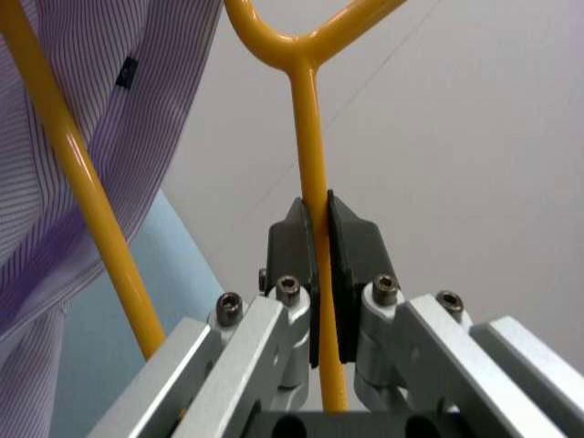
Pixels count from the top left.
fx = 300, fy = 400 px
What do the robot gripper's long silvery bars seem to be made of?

They seem to be made of metal.

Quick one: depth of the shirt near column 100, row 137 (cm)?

14.7

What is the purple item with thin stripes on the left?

It looks like a piece of striped fabric, probably a shirt.

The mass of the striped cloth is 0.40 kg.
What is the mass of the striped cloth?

The striped cloth has a mass of 0.40 kg.

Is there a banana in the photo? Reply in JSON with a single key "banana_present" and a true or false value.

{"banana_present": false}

